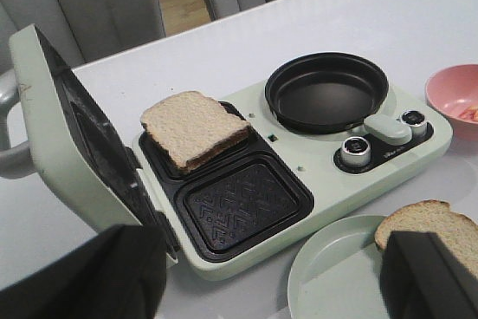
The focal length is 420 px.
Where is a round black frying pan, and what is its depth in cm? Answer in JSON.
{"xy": [320, 92], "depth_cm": 60.6}
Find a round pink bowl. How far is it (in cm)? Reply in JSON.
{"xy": [461, 87], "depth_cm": 61.8}
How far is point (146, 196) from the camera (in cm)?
45.5
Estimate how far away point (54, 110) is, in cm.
30.8
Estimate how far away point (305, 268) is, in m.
0.459
